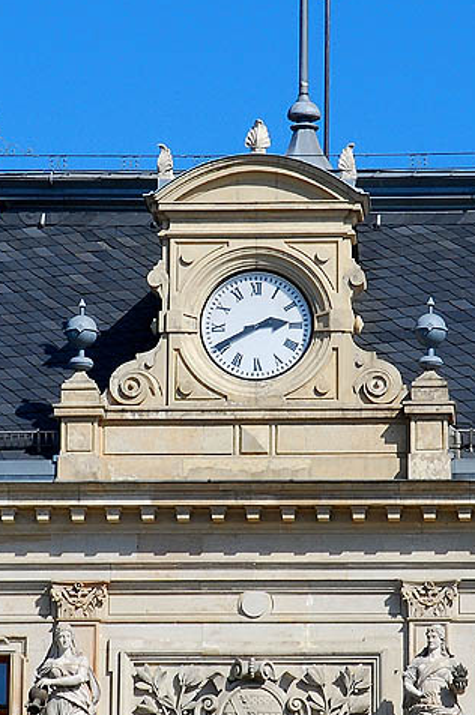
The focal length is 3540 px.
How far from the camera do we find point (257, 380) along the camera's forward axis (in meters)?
43.6

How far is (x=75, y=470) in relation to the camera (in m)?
43.3

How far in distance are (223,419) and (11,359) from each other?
12.0 feet

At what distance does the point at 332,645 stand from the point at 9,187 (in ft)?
32.0

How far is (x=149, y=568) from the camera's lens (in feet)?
142

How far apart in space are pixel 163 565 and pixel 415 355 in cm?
464

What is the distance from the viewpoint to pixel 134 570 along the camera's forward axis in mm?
43220

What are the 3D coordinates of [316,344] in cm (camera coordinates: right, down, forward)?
(97, -16, 4356)

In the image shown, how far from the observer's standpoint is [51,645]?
140ft

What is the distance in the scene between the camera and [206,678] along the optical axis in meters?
42.9

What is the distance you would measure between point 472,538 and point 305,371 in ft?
9.47

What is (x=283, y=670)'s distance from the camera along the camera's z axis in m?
42.9

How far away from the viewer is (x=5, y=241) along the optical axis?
48706mm

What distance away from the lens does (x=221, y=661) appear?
42962 millimetres

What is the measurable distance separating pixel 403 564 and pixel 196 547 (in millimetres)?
2540

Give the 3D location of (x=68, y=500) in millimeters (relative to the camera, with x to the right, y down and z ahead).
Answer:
(-2054, 1743, 43038)

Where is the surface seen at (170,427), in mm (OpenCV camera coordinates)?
(-821, 858, 43471)

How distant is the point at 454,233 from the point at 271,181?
5.27 m
